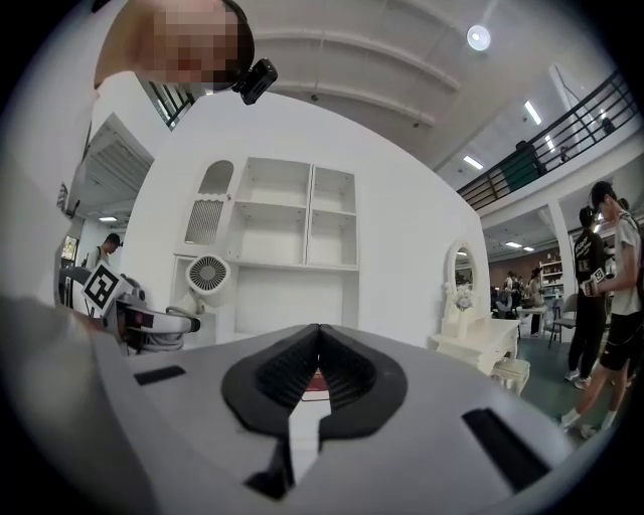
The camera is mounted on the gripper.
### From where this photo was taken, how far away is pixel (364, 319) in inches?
The picture puts pixel (364, 319) at a depth of 37.8in.

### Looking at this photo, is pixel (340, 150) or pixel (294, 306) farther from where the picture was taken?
In terms of distance to the camera, between pixel (340, 150) and pixel (294, 306) the larger belongs to pixel (340, 150).

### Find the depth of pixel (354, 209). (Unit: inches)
The z-distance from the camera to pixel (354, 209) is 34.5in.

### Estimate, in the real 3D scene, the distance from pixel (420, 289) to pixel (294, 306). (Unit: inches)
As the crow flies, pixel (420, 289) to pixel (294, 306) is 38.4in.

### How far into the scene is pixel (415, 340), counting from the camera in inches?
Pixel (415, 340) has a depth from the camera of 39.2in.

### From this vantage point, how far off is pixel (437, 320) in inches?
From where the picture was taken, pixel (437, 320) is about 41.9in away.

